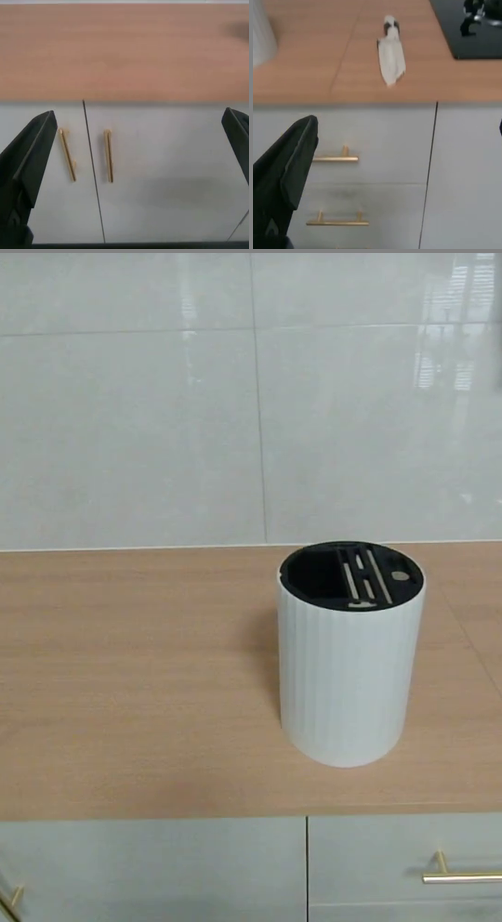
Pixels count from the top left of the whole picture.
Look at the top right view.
Query: Need depth of the pale drawer fronts at (x=378, y=188) from the camera.
Result: Approximately 20.9 inches.
Query: Along the viewing direction, how far away is the surface at (x=354, y=240)?
Result: Its depth is about 29.3 inches.
Query: The surface at (x=357, y=242) further away than the surface at (x=435, y=55)? Return a boolean.
Result: True
Query: am i right that the surface at (x=357, y=24) is further from camera than the surface at (x=344, y=132)
Return a boolean.
Result: True
